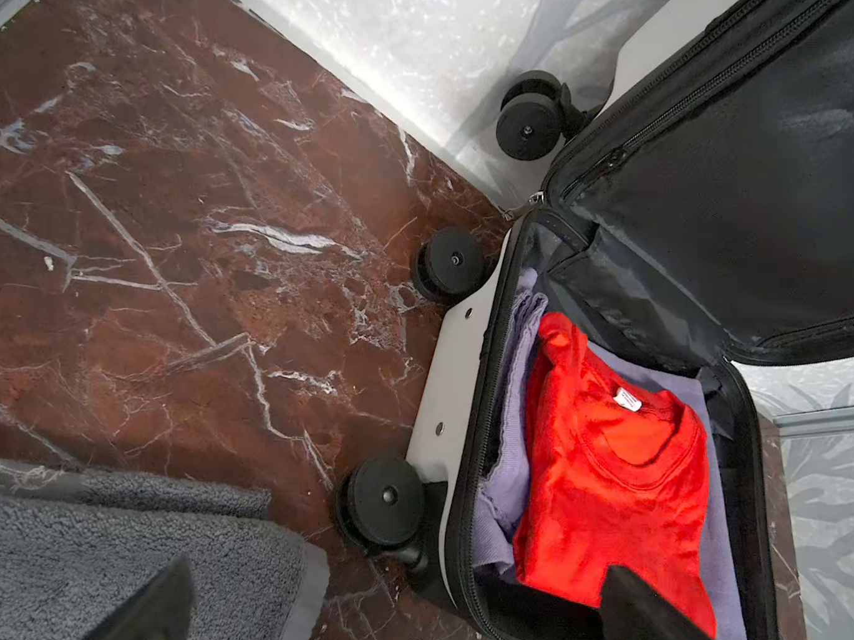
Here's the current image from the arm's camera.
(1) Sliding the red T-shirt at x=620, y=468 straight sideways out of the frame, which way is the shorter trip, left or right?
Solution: Right
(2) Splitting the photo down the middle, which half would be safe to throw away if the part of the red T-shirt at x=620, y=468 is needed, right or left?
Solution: Left
